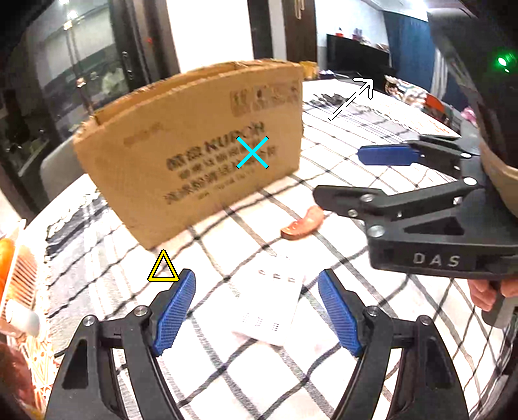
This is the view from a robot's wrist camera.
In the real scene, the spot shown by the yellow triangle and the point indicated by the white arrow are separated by 428.3 centimeters, point to point.
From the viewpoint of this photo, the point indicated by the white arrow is 260.8 centimeters away.
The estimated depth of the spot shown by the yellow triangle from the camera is 19.8 centimeters.
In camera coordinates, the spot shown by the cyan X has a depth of 20.6 centimeters.
